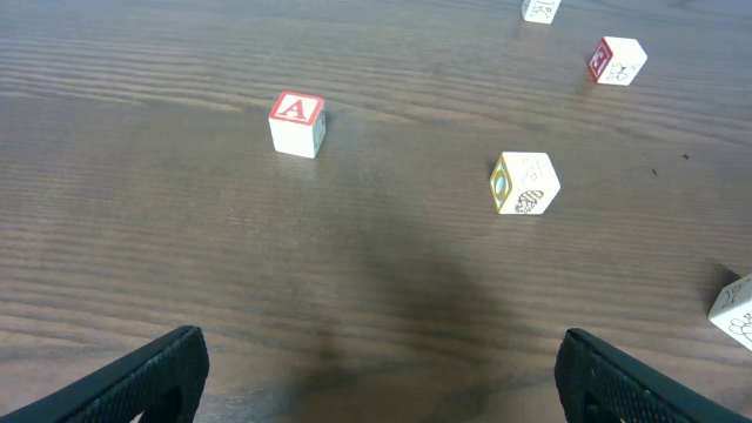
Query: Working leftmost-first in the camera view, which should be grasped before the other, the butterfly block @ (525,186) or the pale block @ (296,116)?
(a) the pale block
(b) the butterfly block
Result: a
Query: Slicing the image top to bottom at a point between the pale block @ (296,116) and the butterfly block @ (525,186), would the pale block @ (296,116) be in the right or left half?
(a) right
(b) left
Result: b
